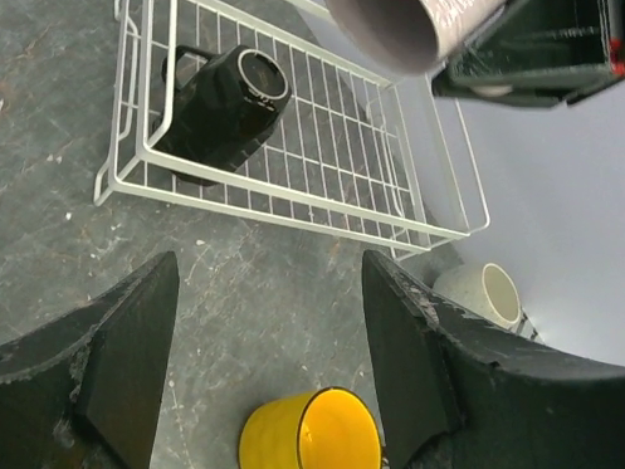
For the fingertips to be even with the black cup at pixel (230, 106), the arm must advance 20.8 cm.
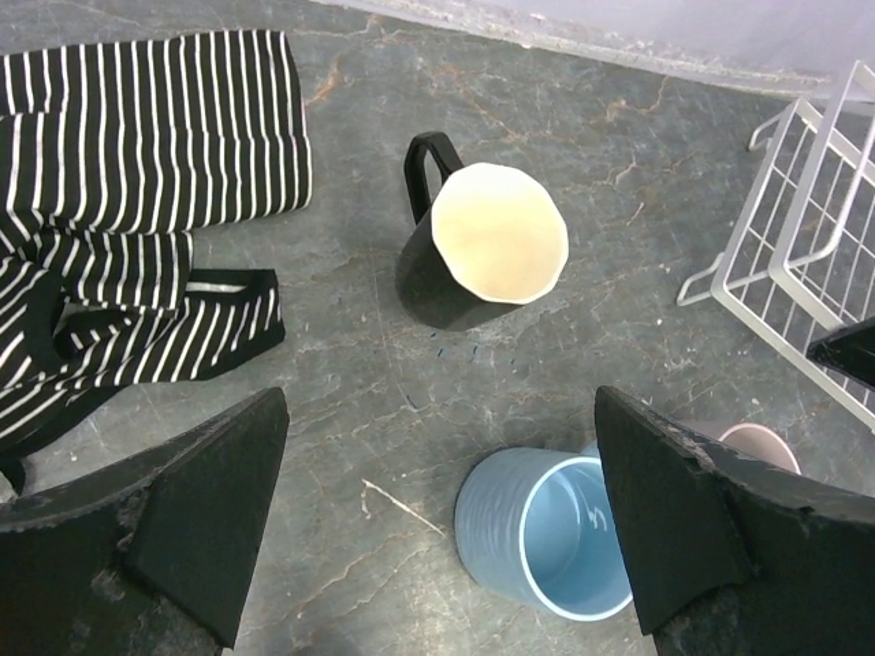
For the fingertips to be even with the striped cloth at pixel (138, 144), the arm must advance 20.6 cm.
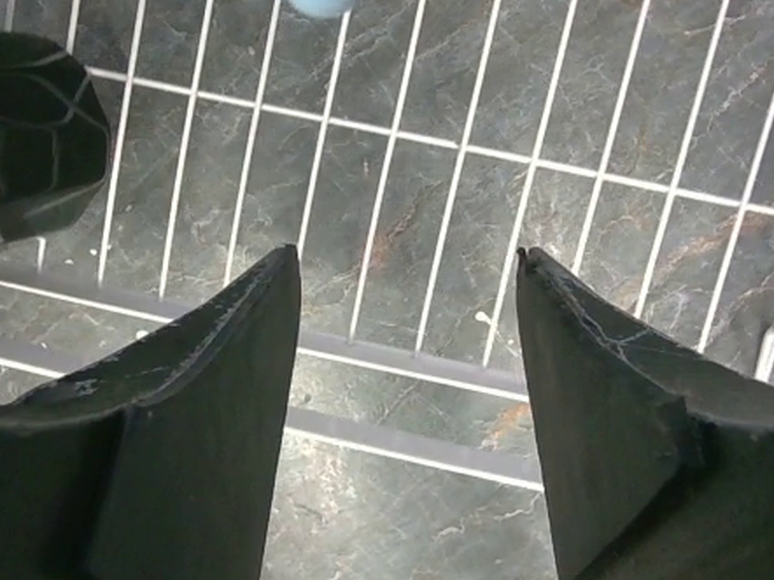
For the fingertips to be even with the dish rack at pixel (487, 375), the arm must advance 5.2 cm.
